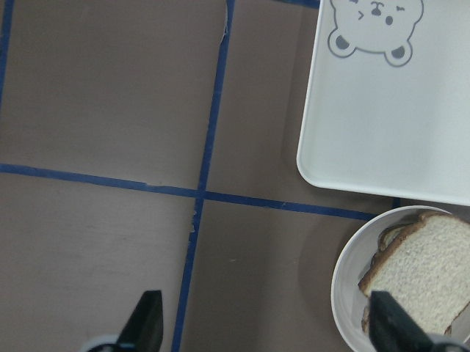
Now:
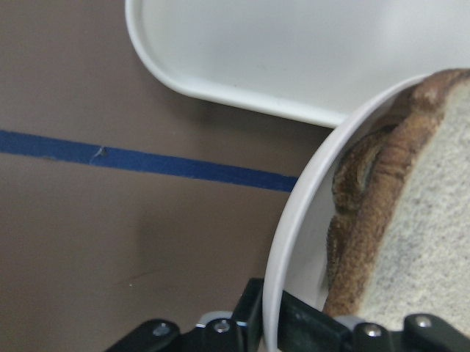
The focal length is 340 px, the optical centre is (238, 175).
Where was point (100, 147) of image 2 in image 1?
[258, 198]
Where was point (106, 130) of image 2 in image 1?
[261, 191]
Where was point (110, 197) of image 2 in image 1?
[262, 221]
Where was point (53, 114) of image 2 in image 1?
[240, 185]
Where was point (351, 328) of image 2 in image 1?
on the gripper
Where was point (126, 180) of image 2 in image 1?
[269, 213]
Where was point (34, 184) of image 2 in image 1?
[232, 215]
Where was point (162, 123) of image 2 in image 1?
[285, 186]
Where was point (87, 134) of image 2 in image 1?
[253, 193]
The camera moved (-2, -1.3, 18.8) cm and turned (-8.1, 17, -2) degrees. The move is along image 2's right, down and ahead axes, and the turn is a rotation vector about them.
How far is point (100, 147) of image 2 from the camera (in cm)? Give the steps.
In image 1: (258, 198)
Lens distortion: small
Without the rotation = (258, 198) rotated by (8.1, -17, 2) degrees = (155, 148)
Parallax in x = 155 - 100 = 55 px
Pixels from centre = 155 - 238 = -83 px
Depth = (focal length · move right - pixels from centre · move ahead) / parallax = (340 · (-2) - (-83) · 18.8) / 55 = (-680 - (-1560.4)) / 55 = 880.4 / 55 = 16.0 cm
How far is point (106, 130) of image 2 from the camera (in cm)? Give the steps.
In image 1: (261, 191)
Lens distortion: small
Without the rotation = (261, 191) rotated by (8.1, -17, 2) degrees = (159, 141)
Parallax in x = 159 - 106 = 53 px
Pixels from centre = 159 - 238 = -79 px
Depth = (focal length · move right - pixels from centre · move ahead) / parallax = (340 · (-2) - (-79) · 18.8) / 53 = (-680 - (-1485.2)) / 53 = 805.2 / 53 = 15.2 cm
